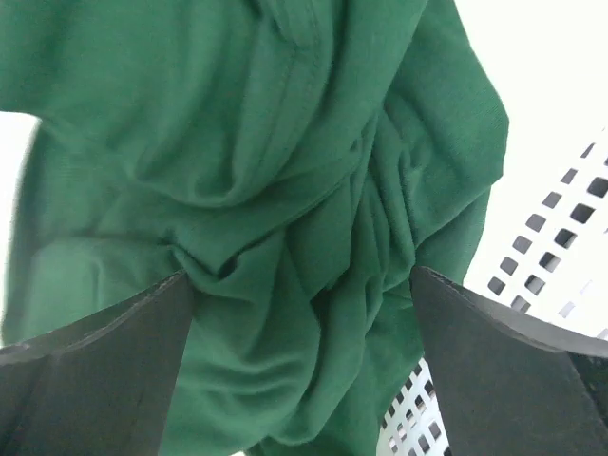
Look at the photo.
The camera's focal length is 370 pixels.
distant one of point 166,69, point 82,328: point 166,69
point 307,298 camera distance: 157 millimeters
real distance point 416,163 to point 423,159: 3 millimeters
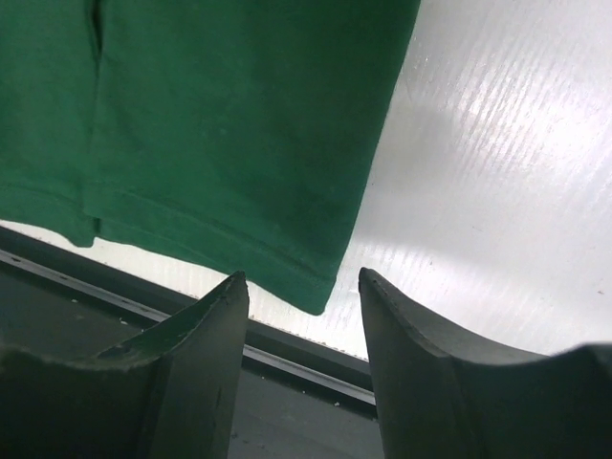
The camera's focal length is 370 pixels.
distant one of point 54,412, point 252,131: point 252,131
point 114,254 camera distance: 231 millimeters
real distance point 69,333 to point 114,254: 86 millimeters
